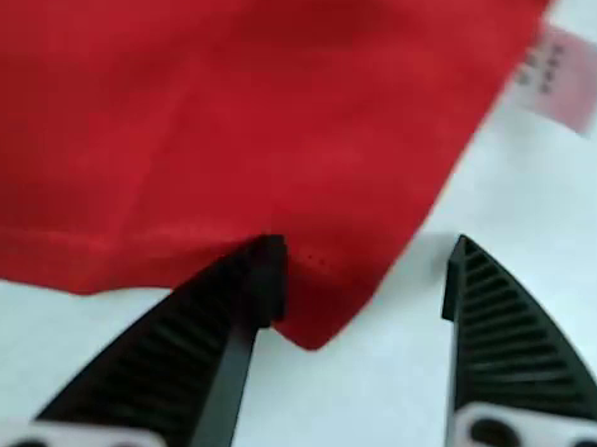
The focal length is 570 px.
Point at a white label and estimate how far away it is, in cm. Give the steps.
Pixel: (564, 80)
Edge pixels: (545, 116), (582, 38)
Span in the image = sqrt((582 - 545)^2 + (116 - 38)^2) = 86 px
Physical span ≈ 1.6 cm
Depth = focal length * physical span / span in the image = 570 * 1.6 / 86 = 10.6 cm
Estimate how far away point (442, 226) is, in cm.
12.6
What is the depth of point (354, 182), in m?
0.121
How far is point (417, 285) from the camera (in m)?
0.132
